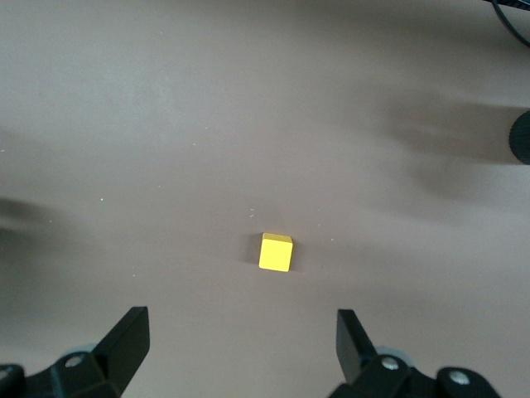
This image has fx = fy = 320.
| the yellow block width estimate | 5.0 cm |
